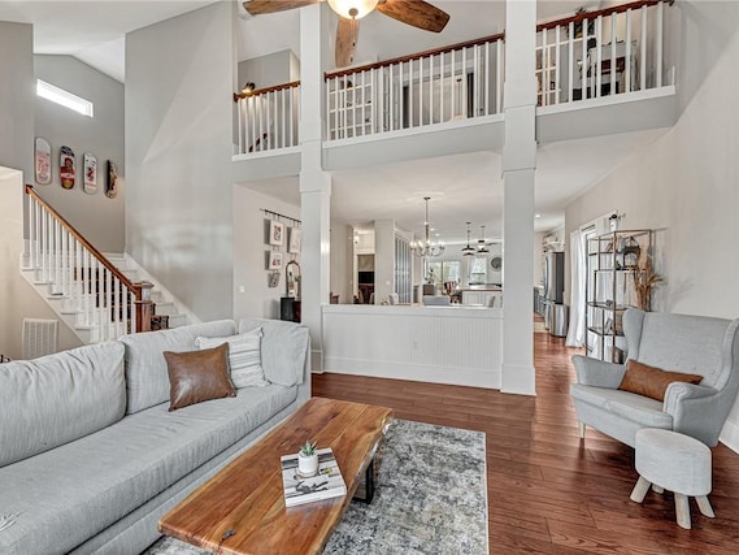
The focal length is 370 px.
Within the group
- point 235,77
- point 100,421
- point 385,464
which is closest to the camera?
point 100,421

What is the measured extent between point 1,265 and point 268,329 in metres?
4.43

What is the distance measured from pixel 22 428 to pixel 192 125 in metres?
4.94

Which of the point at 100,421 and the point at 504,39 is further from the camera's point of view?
the point at 504,39

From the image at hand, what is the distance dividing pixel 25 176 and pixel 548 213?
8844 millimetres

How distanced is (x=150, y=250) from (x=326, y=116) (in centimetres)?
342

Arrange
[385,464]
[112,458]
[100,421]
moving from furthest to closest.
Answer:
[385,464] > [100,421] > [112,458]

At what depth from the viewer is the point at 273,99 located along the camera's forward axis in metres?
5.56

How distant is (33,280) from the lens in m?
4.50

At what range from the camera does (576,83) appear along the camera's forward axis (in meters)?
4.90

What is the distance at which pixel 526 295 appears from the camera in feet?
12.5

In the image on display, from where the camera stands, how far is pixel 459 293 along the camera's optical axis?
33.4 feet

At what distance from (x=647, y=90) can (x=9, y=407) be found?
5156 millimetres

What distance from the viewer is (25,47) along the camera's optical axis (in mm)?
4838

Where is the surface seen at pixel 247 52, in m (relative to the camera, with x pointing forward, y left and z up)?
(6.56, 2.20, 4.04)

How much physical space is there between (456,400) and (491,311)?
107 centimetres

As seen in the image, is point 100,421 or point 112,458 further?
point 100,421

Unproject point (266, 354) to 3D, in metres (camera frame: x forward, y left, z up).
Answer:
(2.89, 0.81, -0.61)

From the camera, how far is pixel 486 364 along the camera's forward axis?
13.5 ft

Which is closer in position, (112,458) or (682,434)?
(112,458)

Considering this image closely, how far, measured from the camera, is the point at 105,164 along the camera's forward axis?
6974 millimetres

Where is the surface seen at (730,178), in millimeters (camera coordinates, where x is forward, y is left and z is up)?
(2818, -2677, 733)

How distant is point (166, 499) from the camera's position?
1.71m
